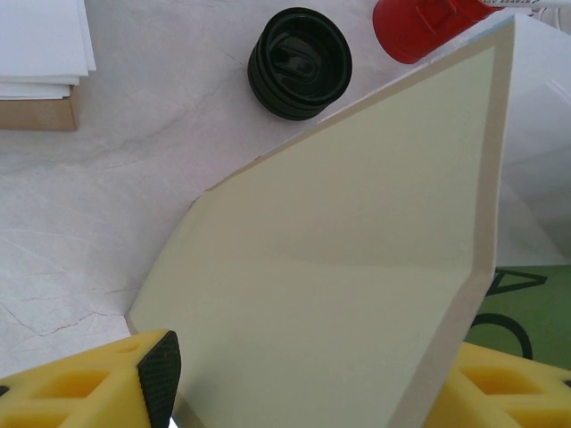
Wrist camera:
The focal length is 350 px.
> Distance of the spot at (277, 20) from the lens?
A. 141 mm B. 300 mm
B. 300 mm
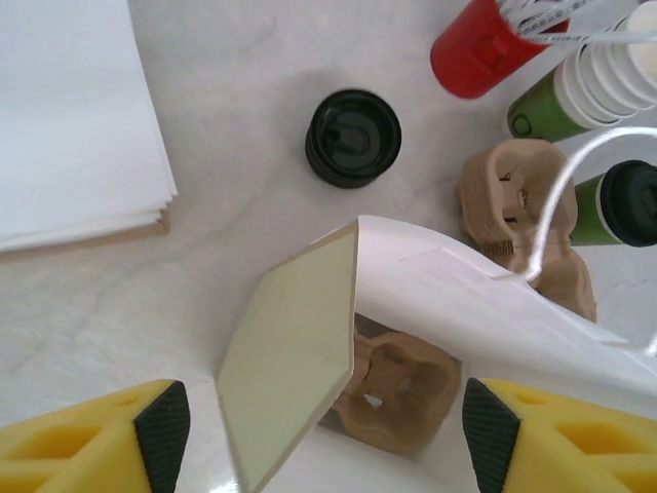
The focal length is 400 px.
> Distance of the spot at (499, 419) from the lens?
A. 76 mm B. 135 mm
A. 76 mm
